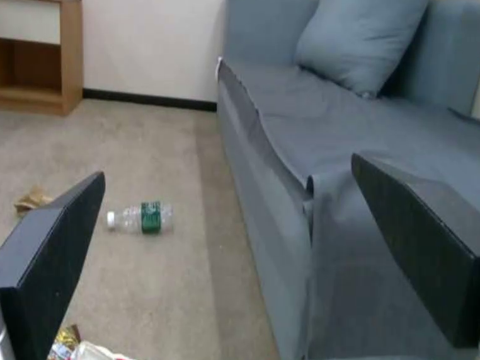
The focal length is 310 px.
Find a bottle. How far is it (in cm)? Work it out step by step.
Pixel: (151, 217)
Endpoints: (107, 217), (172, 217)
Span in the image = 172 - 107 = 65 px
Physical span: about 18.0 cm
Depth = focal length * physical span / span in the image = 310 * 18.0 / 65 = 85.8 cm
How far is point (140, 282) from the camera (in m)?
0.72
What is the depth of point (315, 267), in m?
0.42
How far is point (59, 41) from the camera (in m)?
1.49
